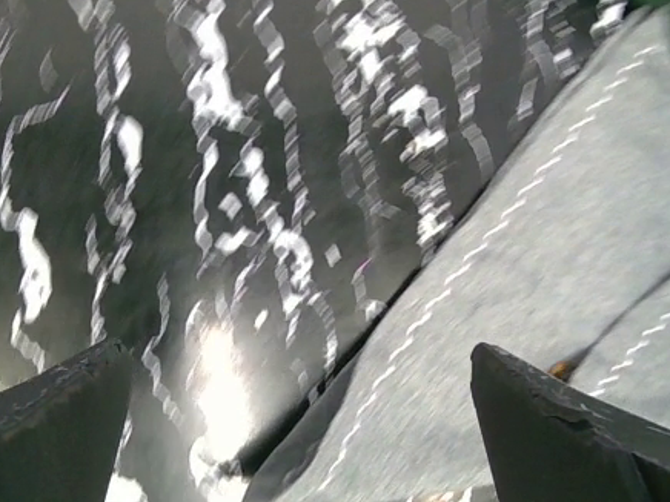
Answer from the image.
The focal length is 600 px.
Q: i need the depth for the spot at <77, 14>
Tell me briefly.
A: 323 mm.
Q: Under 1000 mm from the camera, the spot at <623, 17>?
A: yes
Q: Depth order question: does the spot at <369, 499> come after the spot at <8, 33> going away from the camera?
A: yes
